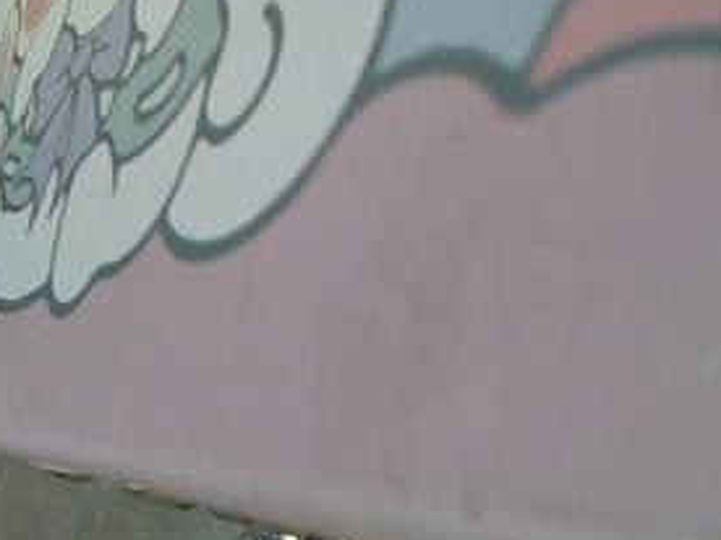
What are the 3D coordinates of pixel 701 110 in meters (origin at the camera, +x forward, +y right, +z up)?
(0.032, 0.011, 0.005)

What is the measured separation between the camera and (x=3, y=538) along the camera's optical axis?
293 millimetres

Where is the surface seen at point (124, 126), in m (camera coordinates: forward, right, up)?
(0.069, -0.016, 0.010)

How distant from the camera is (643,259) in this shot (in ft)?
0.108

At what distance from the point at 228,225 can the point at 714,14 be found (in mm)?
29

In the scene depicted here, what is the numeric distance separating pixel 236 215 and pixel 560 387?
24 millimetres

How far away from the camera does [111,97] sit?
0.072m

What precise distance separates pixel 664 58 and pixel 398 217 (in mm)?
14

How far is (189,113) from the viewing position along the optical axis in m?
0.061

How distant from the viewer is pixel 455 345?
39mm

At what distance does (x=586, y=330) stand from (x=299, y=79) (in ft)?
0.078

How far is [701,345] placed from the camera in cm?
3.1

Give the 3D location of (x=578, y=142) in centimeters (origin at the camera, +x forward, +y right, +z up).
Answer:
(3.6, 0.8, 0.5)

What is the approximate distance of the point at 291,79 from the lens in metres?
0.052

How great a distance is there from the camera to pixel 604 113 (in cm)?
3.5

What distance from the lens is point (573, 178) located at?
3.6 cm
